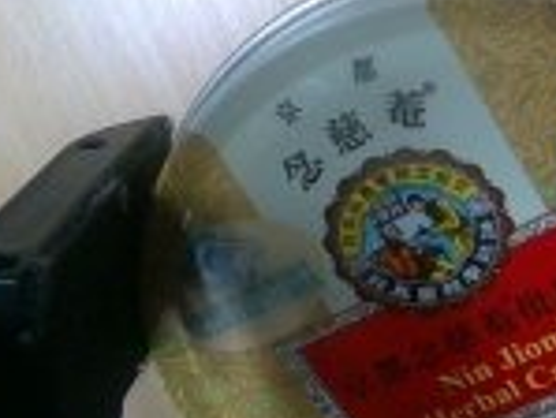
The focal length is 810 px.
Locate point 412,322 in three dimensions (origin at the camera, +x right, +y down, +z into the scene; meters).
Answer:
(0.014, 0.011, 0.082)

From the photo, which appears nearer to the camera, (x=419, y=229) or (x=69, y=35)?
(x=419, y=229)

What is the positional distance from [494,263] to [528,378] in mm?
14

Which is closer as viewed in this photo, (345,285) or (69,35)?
(345,285)

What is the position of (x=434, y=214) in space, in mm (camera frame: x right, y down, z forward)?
(15, 0, 77)

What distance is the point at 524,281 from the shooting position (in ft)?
0.256

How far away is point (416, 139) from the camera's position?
74 mm

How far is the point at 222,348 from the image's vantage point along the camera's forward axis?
3.45 inches

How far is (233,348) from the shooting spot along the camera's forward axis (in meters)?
0.087

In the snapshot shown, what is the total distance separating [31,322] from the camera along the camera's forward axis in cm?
7.1

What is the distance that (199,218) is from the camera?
82 mm

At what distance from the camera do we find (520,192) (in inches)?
2.94

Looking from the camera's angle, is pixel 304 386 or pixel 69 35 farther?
pixel 69 35

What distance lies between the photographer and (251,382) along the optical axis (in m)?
0.088

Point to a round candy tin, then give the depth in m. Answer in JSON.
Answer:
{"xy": [486, 255], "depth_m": 0.078}

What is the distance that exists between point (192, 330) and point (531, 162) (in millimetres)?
39
